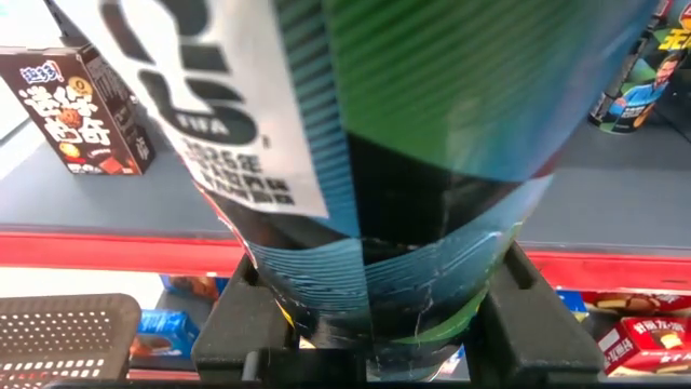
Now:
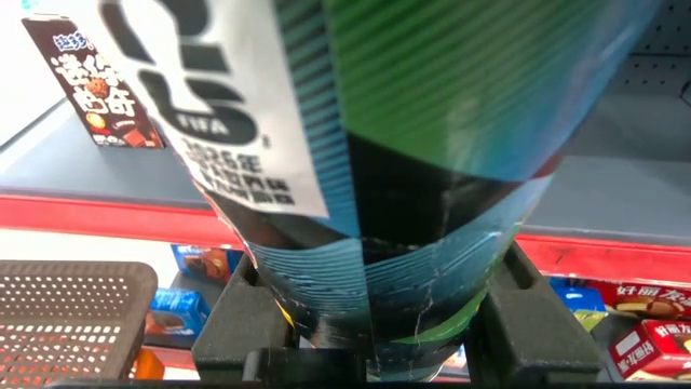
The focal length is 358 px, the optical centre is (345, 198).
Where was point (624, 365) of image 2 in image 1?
[606, 362]
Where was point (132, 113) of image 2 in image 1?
[107, 142]
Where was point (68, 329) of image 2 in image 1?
[49, 364]
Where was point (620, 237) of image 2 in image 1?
[594, 248]
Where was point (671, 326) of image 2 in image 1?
[648, 323]
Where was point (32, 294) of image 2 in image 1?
[10, 332]
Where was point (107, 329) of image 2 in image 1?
[90, 362]
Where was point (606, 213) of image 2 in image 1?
[581, 224]
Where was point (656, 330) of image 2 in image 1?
[635, 327]
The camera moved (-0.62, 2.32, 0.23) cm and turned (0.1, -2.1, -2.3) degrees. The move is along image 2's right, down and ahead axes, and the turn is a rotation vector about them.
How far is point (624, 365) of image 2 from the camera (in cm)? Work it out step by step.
Match in image 1: (606, 362)
Lens distortion: small
Without the rotation = (606, 362) rotated by (-0.1, 2.1, 2.3) degrees = (620, 378)
Shift in y = 378 - 365 = 13 px
Pixels from centre = 378 - 198 = 180 px
Depth = (focal length * move down - pixels from centre * move ahead) / shift = (358 * 2.32 - 180 * 0.23) / 13 = (830.56 - 41.4) / 13 = 789.16 / 13 = 60.7 cm
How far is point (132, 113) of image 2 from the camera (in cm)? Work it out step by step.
Match in image 1: (107, 142)
Lens distortion: small
Without the rotation = (107, 142) rotated by (-0.1, 2.1, 2.3) degrees = (128, 135)
Shift in y = 135 - 113 = 22 px
Pixels from centre = 135 - 198 = -63 px
Depth = (focal length * move down - pixels from centre * move ahead) / shift = (358 * 2.32 - (-63) * 0.23) / 22 = (830.56 - (-14.49)) / 22 = 845.05 / 22 = 38.4 cm
